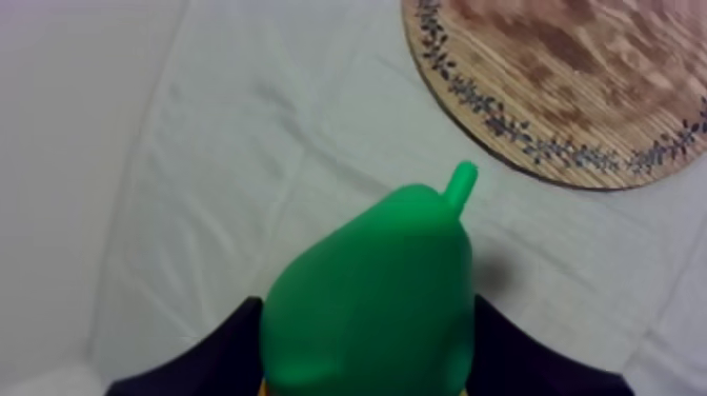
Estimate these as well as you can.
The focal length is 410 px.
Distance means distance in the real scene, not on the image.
Distance, the point at (2, 184) to the point at (493, 146)? Use a full sentence. Answer: The point at (493, 146) lies at a distance from the point at (2, 184) of about 19.2 inches.
Is there a wooden board in view? Yes or no? Answer: Yes.
